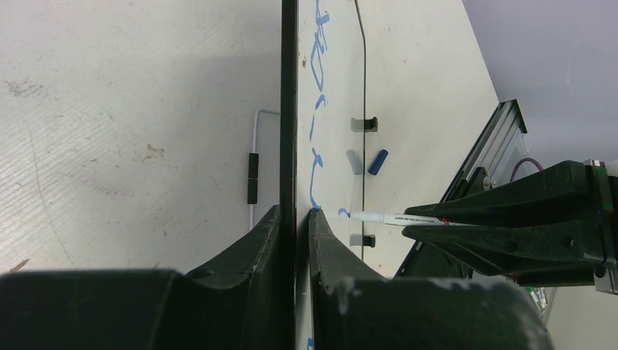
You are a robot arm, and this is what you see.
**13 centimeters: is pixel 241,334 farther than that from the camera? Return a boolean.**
False

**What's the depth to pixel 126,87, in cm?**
26.4

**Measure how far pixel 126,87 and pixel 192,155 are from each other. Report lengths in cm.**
7.8

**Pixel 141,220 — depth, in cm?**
27.3

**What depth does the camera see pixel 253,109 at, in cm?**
33.3

